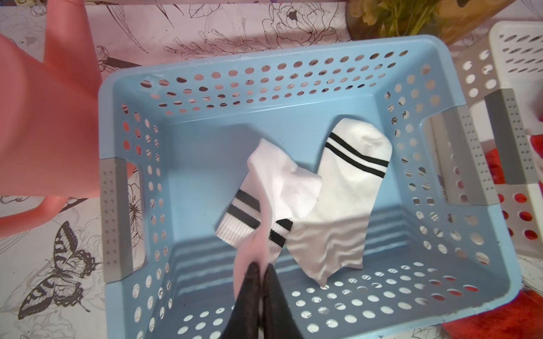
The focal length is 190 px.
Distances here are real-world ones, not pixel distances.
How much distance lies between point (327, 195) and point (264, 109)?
0.405 ft

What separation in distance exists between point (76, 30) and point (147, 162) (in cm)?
10.8

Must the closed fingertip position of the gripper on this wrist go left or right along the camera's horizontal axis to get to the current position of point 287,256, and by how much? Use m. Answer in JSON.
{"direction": "right", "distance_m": 0.028}

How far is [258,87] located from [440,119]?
17.3cm

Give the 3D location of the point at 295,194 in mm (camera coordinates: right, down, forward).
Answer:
(35, 28, 201)

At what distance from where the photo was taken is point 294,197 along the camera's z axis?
201 millimetres

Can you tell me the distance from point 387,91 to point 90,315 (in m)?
0.40

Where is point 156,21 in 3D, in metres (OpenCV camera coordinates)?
(-0.139, -0.178, 0.250)

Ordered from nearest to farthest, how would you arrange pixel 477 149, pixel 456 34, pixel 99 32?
pixel 477 149, pixel 456 34, pixel 99 32

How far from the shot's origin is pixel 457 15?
0.19 metres

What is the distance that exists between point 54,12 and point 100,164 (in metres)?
0.11

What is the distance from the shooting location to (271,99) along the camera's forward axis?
0.22m

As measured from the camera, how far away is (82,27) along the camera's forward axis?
5.90 inches

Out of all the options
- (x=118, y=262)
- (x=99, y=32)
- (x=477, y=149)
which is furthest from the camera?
(x=99, y=32)

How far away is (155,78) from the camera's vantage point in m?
0.16

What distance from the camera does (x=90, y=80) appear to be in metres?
0.17

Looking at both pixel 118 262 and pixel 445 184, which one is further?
pixel 445 184

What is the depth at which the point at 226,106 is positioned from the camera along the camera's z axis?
0.714 feet

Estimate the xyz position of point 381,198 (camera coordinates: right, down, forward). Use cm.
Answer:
(14.3, 3.7, 22.9)

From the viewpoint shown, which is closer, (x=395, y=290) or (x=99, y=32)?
(x=395, y=290)

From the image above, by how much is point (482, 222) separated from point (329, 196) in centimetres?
12.1

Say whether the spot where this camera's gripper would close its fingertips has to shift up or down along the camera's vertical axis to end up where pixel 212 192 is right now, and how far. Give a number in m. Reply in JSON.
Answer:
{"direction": "up", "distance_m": 0.022}

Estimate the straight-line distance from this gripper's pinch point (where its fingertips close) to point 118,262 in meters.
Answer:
0.10

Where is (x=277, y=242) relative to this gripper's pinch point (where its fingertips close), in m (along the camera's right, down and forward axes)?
(0.016, 0.028, 0.111)

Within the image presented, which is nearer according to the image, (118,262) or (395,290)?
(118,262)

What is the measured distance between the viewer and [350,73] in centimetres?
19.9

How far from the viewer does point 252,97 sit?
8.25 inches
